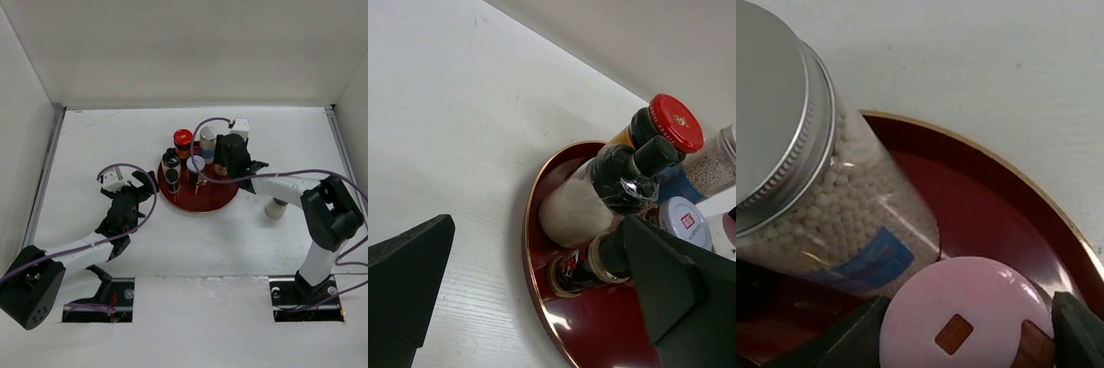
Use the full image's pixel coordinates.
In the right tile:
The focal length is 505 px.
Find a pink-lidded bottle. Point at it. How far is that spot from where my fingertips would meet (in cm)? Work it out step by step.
Where the fingertips would meet: pixel (971, 306), depth ≈ 14.9 cm
Pink-lidded bottle: pixel (969, 346), depth ≈ 12.4 cm
Forward = object depth - fingertip depth = 12.4 - 14.9 = -2.5 cm
Right of the fingertips ≈ 0.0 cm
Down from the fingertips ≈ 0.7 cm
Total distance = sqrt(forward^2 + right^2 + down^2) = sqrt((-2.5)^2 + 0.0^2 + 0.7^2) = 2.6 cm
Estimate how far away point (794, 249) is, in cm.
13.9
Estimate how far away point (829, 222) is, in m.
0.138
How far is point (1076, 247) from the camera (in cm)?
22.9
